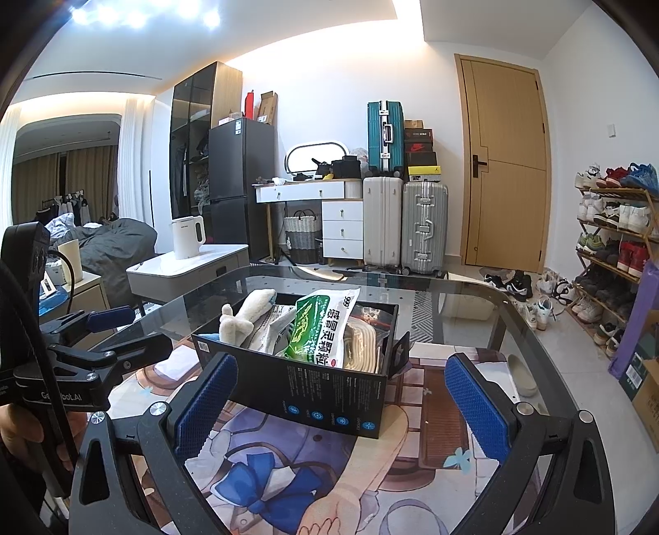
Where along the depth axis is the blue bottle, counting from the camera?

Blue bottle not visible.

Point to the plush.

[247, 315]

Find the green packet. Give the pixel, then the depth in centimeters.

[323, 329], 20.2 cm

